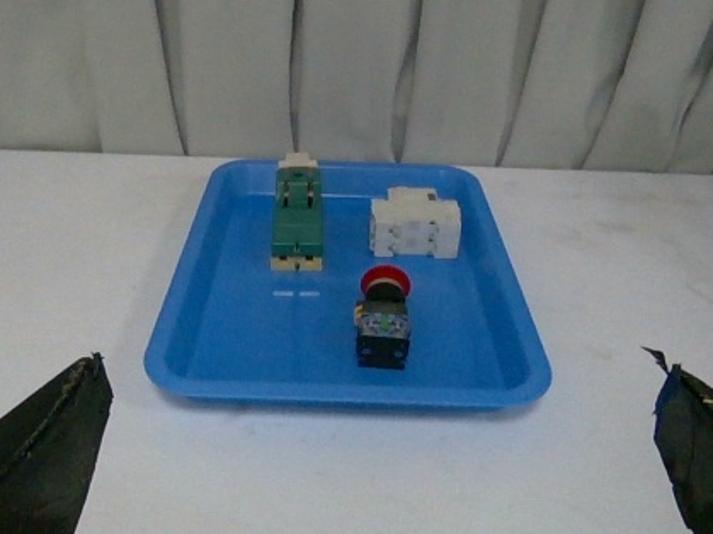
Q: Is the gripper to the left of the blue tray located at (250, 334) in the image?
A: no
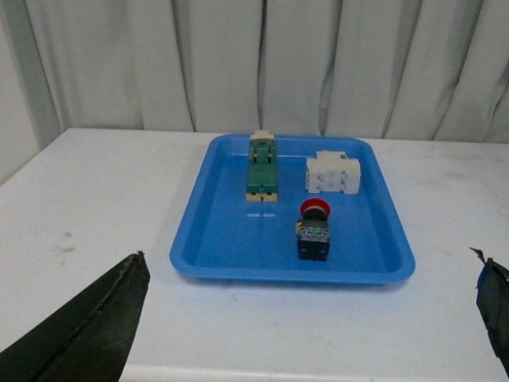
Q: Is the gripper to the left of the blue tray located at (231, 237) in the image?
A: no
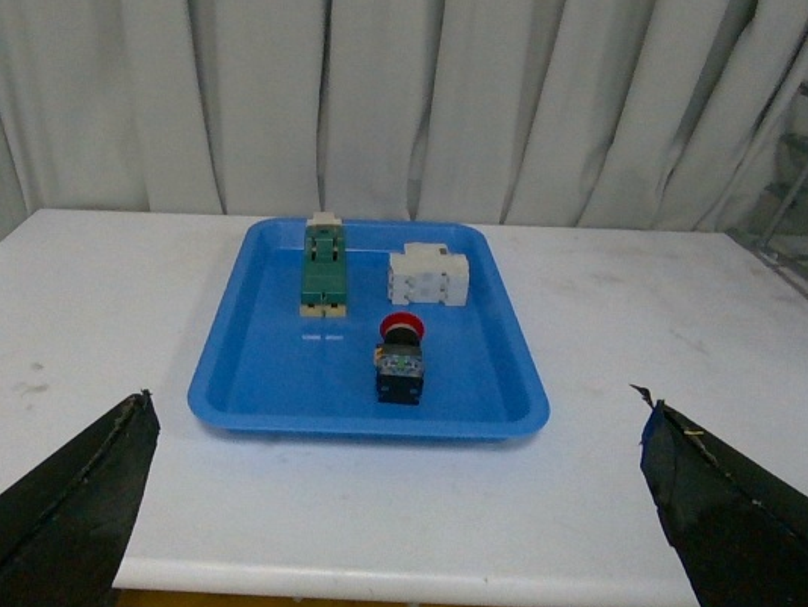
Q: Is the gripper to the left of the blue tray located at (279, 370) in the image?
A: no
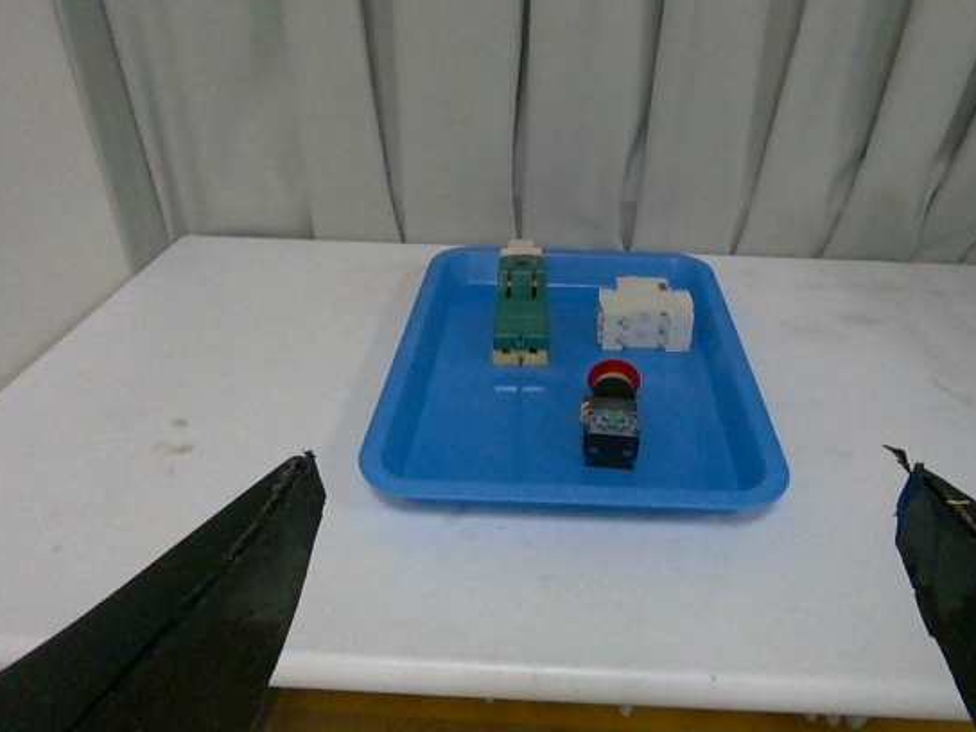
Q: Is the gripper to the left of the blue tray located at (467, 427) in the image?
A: no
